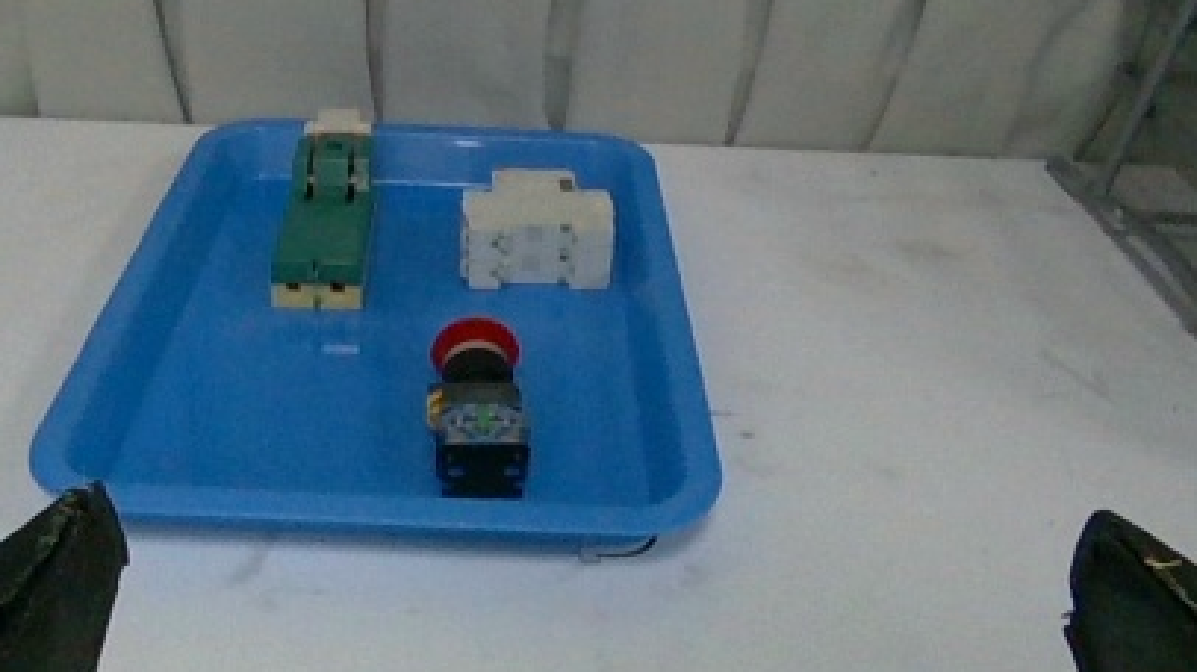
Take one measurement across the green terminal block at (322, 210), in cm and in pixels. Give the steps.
Real size ≈ 4.3 cm
Edges: (288, 206), (370, 217)
Apparent size = √((370 - 288)² + (217 - 206)²) = 83 px
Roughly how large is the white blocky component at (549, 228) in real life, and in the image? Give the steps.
Real size ≈ 7.5 cm
Edges: (461, 228), (611, 228)
Apparent size = 611 - 461 = 150 px
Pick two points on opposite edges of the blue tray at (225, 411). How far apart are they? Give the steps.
Real size ≈ 26.1 cm
Edges: (101, 312), (692, 348)
Apparent size = √((692 - 101)² + (348 - 312)²) = 592 px
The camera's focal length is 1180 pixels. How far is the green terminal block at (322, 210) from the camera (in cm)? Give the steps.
Distance from the camera = focal length · real size / apparent size = 1180 · 4.3 / 83 = 61.1 cm
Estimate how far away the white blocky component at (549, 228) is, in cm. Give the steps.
Distance from the camera = focal length · real size / apparent size = 1180 · 7.5 / 150 = 59.0 cm
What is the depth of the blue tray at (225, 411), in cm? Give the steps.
Distance from the camera = focal length · real size / apparent size = 1180 · 26.1 / 592 = 52.0 cm
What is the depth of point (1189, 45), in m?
0.632
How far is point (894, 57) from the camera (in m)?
0.714
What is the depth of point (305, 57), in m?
0.708
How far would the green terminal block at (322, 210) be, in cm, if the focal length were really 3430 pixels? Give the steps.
Distance from the camera = focal length · real size / apparent size = 3430 · 4.3 / 83 = 177.7 cm
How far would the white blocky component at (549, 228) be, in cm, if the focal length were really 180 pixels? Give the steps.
Distance from the camera = focal length · real size / apparent size = 180 · 7.5 / 150 = 9.0 cm
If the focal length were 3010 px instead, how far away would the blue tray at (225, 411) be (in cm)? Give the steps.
Distance from the camera = focal length · real size / apparent size = 3010 · 26.1 / 592 = 132.7 cm
